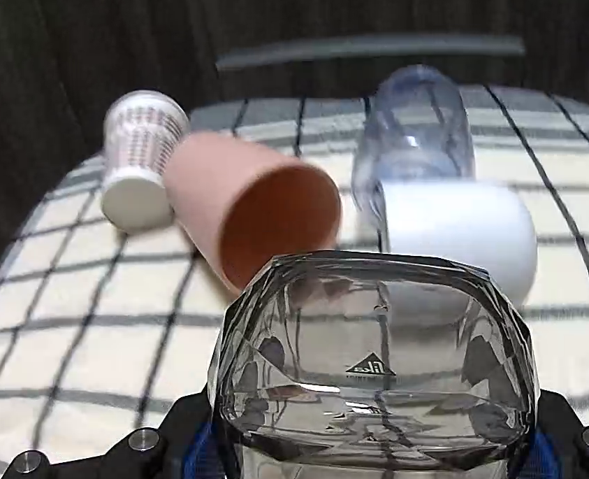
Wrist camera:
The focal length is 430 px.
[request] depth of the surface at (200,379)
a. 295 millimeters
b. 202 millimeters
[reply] b
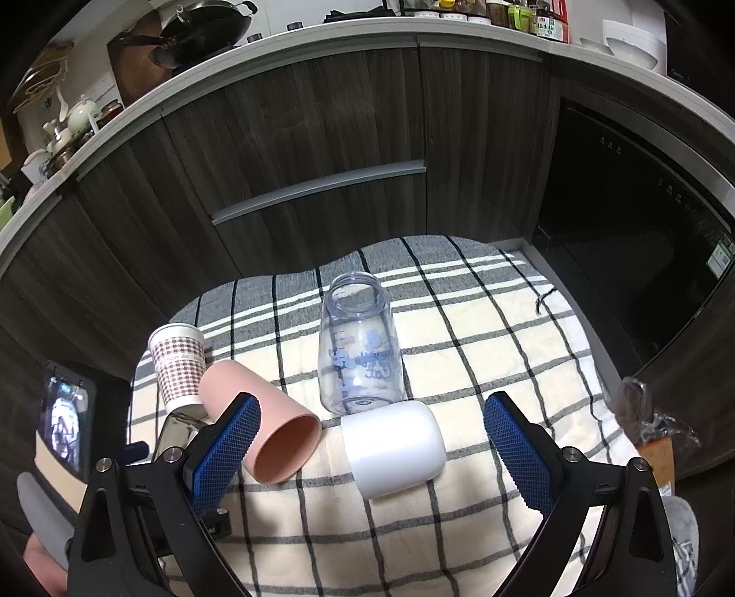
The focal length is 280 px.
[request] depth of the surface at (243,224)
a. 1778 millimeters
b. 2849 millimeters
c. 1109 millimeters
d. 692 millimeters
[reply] d
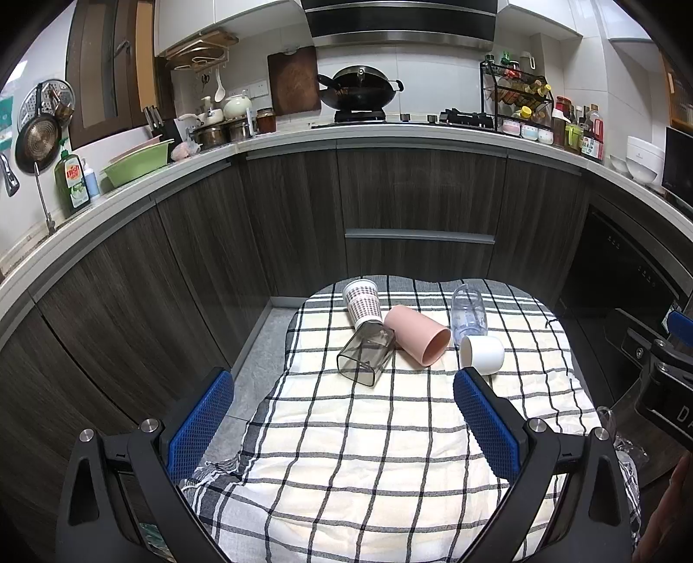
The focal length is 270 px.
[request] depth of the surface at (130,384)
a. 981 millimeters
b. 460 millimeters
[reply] b
